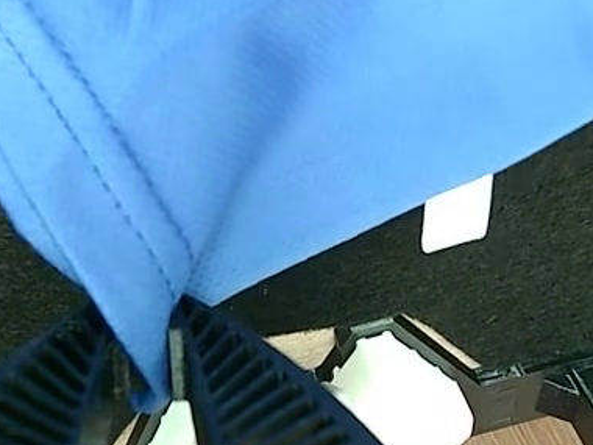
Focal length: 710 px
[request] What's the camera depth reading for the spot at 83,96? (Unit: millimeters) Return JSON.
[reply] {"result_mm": 124}
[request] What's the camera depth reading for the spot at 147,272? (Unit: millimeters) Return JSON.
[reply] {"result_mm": 132}
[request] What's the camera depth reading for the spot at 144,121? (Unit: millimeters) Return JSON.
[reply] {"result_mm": 131}
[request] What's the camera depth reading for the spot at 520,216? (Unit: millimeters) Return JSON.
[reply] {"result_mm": 199}
